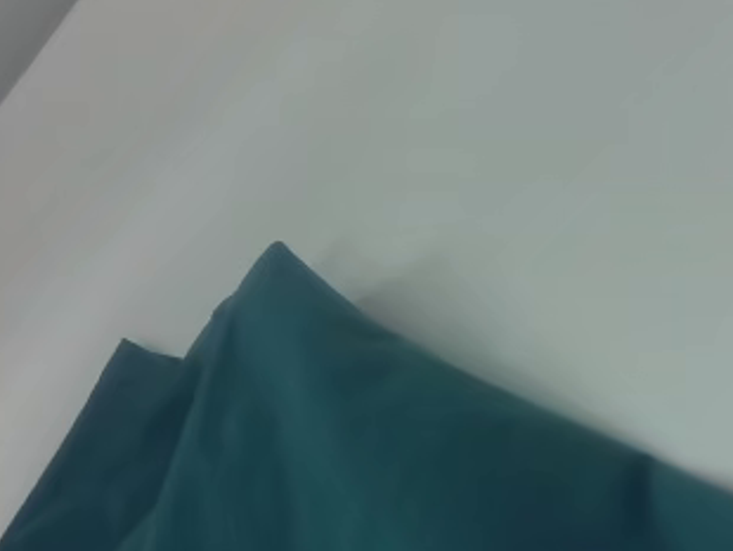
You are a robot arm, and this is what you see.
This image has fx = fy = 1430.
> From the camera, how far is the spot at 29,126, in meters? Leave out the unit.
0.740
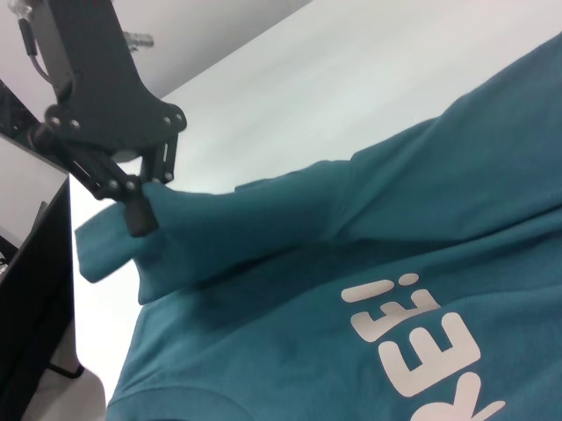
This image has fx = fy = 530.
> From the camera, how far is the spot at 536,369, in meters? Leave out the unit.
0.272
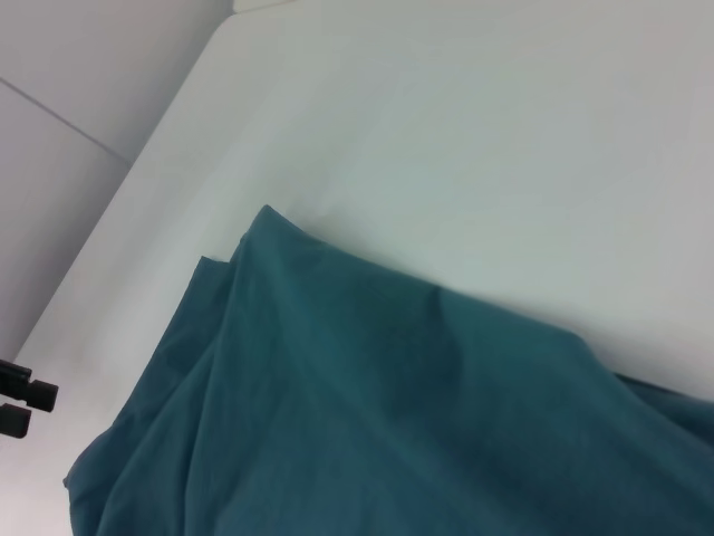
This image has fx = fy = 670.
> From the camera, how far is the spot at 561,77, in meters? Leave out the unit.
0.373
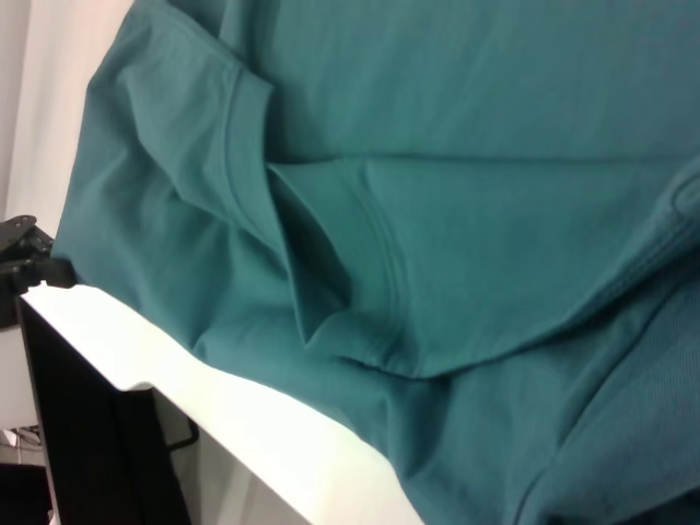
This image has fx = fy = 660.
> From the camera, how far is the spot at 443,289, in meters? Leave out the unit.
0.256
